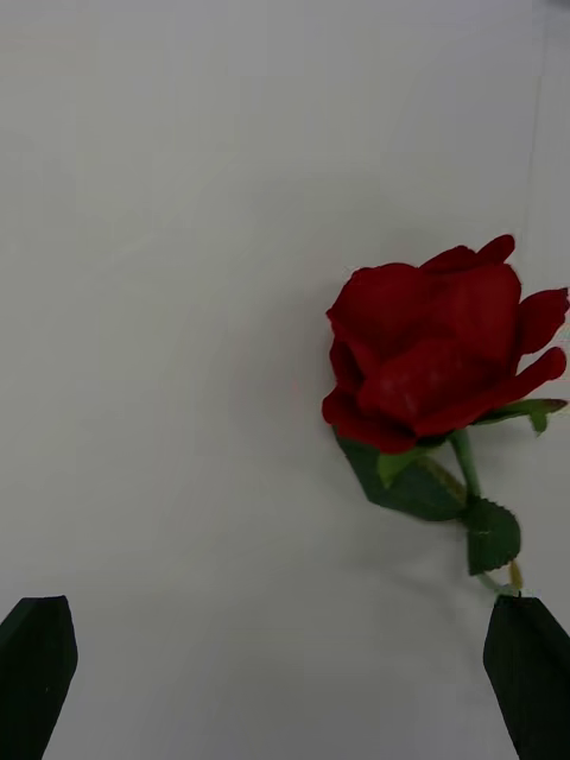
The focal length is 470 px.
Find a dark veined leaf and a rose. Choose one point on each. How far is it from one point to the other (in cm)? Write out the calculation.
Dark veined leaf: pixel (492, 537), depth ~ 16.6 cm
Rose: pixel (400, 358), depth ~ 14.5 cm
Gap across the image ~ 7.4 cm
Depth gap = 16.6 - 14.5 = 2.1 cm
Distance = sqrt(gap across the image**2 + depth gap**2) = sqrt(7.4**2 + 2.1**2) = 7.7 cm
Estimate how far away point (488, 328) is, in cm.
14.4
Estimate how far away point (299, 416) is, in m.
0.204
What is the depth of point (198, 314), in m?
0.199
